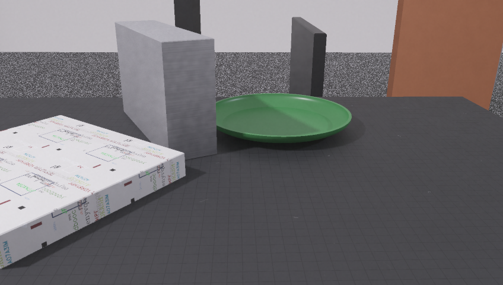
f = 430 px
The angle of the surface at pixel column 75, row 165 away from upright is 90 degrees.
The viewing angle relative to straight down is 69 degrees.
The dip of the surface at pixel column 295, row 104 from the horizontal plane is 24 degrees.
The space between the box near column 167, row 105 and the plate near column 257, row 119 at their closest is 0.6 inches.
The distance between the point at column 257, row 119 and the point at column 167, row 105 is 7.4 inches.
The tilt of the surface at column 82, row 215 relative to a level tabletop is 90 degrees.
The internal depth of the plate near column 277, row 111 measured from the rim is 0.6 inches.
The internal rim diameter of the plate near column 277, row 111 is 7.6 inches.
